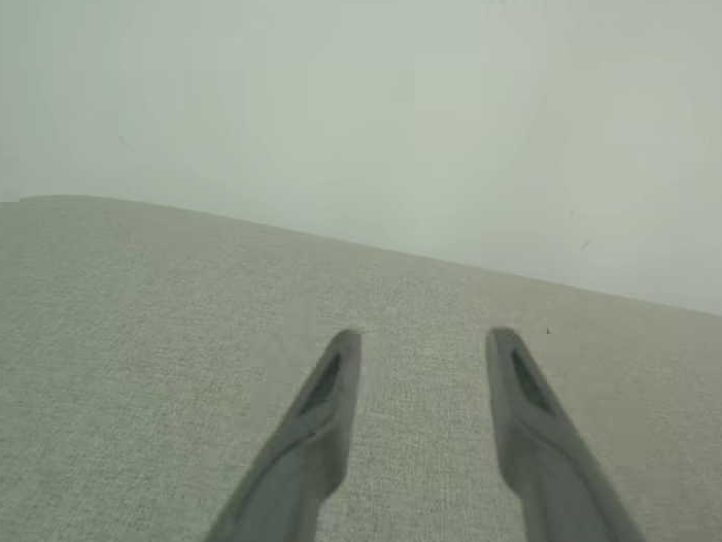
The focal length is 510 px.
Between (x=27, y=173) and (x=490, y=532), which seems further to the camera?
(x=27, y=173)

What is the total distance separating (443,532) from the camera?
0.203 meters

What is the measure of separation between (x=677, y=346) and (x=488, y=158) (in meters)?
0.312

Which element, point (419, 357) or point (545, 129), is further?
point (545, 129)

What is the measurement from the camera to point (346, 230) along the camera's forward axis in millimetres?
651

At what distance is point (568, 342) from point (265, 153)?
42.0 centimetres

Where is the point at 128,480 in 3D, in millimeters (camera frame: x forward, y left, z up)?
(210, 98, -88)

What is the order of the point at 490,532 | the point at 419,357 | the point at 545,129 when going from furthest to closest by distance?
the point at 545,129 → the point at 419,357 → the point at 490,532

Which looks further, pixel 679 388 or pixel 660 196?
pixel 660 196

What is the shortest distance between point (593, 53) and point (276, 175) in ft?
1.266

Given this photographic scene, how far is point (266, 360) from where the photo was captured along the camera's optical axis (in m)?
0.287

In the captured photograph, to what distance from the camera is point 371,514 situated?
0.678 feet

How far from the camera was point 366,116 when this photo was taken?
59.7 cm

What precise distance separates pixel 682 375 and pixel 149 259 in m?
0.404

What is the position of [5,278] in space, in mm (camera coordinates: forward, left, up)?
(340, 227, -6)

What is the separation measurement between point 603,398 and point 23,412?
31.8cm

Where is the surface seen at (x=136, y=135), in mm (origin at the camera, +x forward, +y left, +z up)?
(628, 259, 156)

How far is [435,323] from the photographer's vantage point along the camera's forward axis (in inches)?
13.81

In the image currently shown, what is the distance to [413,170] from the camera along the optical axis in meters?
0.614

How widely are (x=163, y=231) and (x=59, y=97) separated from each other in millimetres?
305

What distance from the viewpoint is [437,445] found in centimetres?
24.4

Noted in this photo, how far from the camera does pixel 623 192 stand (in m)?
0.598

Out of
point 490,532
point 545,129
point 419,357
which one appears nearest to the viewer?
point 490,532
